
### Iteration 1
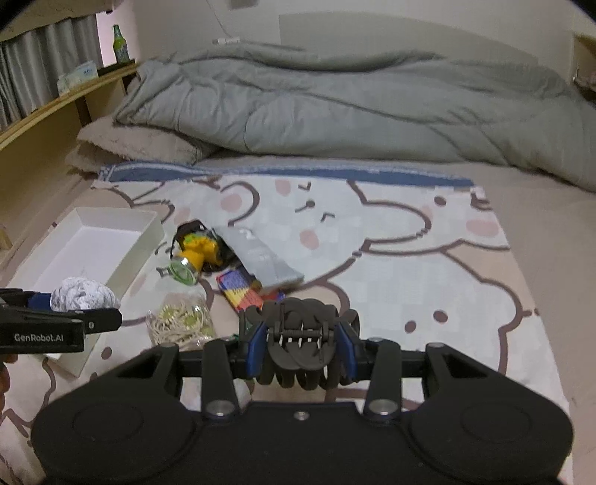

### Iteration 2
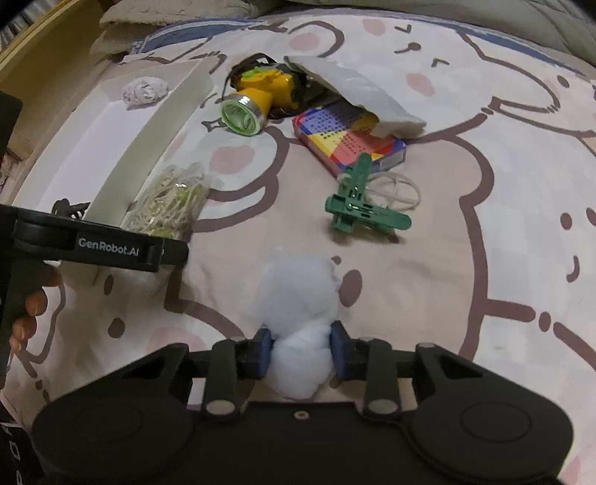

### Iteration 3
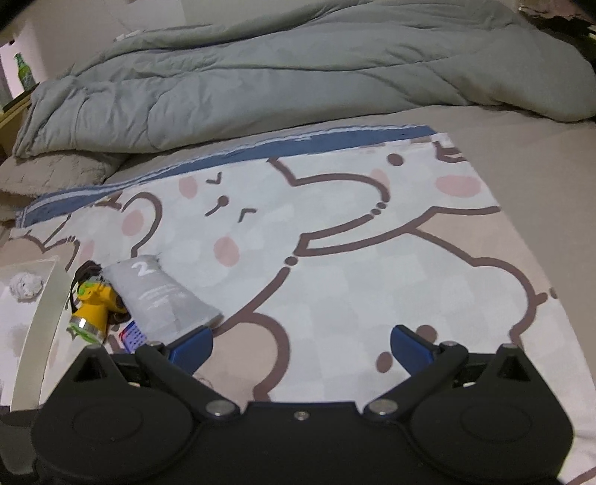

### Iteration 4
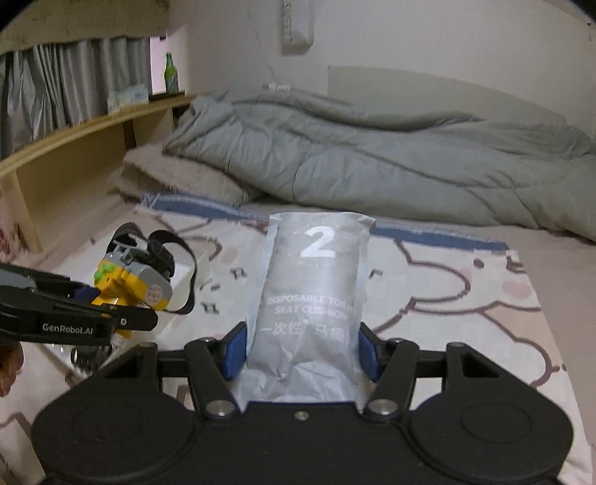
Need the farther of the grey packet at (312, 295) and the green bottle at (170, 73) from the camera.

The green bottle.

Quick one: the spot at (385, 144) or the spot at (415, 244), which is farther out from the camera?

Probably the spot at (385, 144).

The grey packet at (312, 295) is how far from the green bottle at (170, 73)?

Roughly 141.8 cm in a straight line.

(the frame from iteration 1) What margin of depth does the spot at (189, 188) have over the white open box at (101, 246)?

The spot at (189, 188) is farther by 9.8 cm.

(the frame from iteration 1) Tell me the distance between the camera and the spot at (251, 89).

67.0 cm or so.

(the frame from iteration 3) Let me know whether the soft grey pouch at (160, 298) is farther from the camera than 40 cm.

Nope

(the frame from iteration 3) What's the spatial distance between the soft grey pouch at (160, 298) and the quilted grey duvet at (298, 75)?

Somewhere around 47.9 cm.

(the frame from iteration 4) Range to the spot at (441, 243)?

About 53.0 cm from the camera.

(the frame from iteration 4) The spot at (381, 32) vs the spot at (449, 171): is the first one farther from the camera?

Yep

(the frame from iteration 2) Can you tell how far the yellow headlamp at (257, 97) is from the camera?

23.4 cm from the camera.

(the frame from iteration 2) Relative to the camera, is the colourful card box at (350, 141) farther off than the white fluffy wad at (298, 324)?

Yep

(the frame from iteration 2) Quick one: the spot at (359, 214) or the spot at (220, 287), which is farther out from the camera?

The spot at (220, 287), it's more distant.

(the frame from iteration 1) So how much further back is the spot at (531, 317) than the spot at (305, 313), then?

13.7 cm behind.

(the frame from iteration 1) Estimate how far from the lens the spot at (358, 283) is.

It's 36.5 cm away.

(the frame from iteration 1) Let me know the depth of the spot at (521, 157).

It's 55.3 cm away.

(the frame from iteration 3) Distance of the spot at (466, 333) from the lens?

That's 20.9 cm.

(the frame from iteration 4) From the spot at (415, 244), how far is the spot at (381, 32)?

The distance is about 94.7 cm.

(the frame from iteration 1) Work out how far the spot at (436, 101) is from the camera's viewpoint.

I'd say 57.2 cm.

